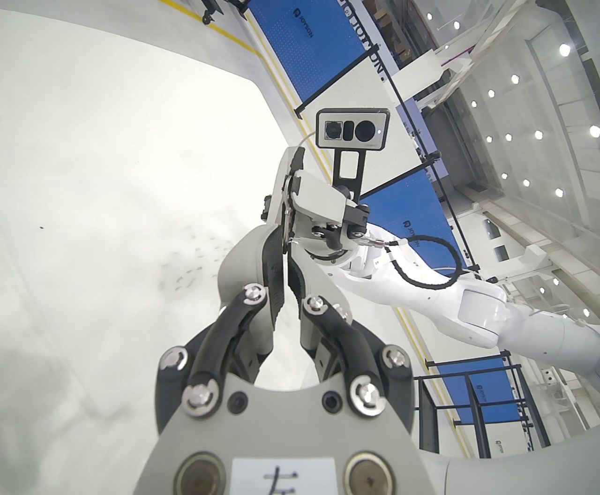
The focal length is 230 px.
Estimate the distance between the camera and the tabletop at [117, 164].
A: 9.0 in
B: 4.4 in
C: 2.2 in
D: 18.4 in
A
Estimate the distance between the camera and point [395, 159].
A: 36.9 in
B: 60.3 in
C: 98.3 in
D: 22.6 in
C
Estimate the distance between the camera and the key at [286, 213].
A: 5.5 in
B: 25.2 in
C: 53.9 in
D: 11.8 in
A
Estimate the distance between the camera and point [520, 406].
A: 228.6 in
B: 111.4 in
C: 159.6 in
B
Estimate the distance between the camera and point [514, 48].
A: 132.6 in
B: 73.5 in
A
Estimate the distance between the camera and point [369, 369].
A: 2.6 in
B: 4.3 in
A
